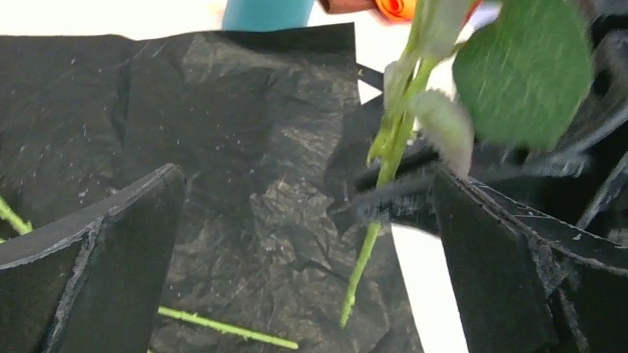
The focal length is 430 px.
If the hand keeps moving straight where it points, how far until the fingertips are level with the black wrapping sheet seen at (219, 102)?
Answer:
9.1 inches
Need to know: does aligning with the black wrapping sheet require a leftward move of the jaws? Write 1 for yes and 0 for no.
Answer:
1
